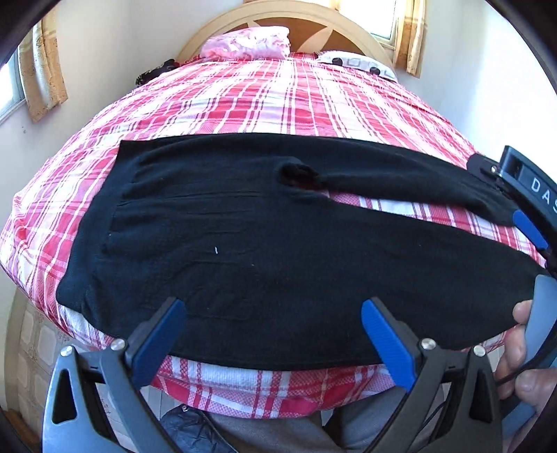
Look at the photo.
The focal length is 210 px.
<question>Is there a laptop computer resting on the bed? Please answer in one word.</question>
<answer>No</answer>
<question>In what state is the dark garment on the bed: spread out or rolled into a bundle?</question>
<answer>The dark garment is spread out across the bed.</answer>
<question>Which sits in front relative to the camera, pixel (246, 207) or the black pants seen at (265, 265)?</question>
<answer>The black pants seen at (265, 265).</answer>
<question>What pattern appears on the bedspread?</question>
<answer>A red and white plaid pattern</answer>
